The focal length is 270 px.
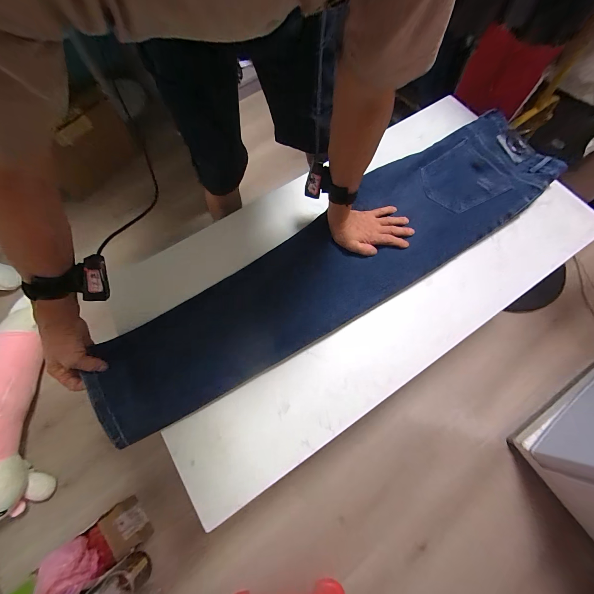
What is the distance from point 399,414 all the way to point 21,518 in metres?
1.183

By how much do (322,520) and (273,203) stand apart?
0.938 metres

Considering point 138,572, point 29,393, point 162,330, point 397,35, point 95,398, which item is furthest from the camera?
point 29,393

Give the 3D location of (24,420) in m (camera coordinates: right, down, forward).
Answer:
(-0.870, 0.394, 0.862)

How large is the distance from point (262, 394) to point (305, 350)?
0.112 metres

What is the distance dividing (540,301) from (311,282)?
3.257ft

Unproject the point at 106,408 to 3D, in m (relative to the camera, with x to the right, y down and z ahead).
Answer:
(-0.321, 0.187, 0.455)

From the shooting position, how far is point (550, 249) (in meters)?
0.577

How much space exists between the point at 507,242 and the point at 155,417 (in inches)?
31.29

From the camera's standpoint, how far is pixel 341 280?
55.1cm

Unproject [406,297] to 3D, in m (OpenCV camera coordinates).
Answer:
(0.223, 0.000, 0.550)

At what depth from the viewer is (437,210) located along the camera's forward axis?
61.2cm

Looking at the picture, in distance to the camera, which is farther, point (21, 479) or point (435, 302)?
point (21, 479)

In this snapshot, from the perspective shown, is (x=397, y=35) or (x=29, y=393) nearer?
(x=397, y=35)

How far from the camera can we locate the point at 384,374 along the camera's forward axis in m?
0.492

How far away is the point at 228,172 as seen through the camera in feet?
2.114

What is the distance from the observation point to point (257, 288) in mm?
565

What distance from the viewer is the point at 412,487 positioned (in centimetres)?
80.8

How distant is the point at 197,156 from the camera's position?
60.6cm

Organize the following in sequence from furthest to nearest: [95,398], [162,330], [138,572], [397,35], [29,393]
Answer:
[29,393]
[138,572]
[162,330]
[95,398]
[397,35]

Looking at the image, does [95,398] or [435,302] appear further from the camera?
[435,302]

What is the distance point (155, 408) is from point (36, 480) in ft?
2.453

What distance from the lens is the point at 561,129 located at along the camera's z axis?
88.6 cm
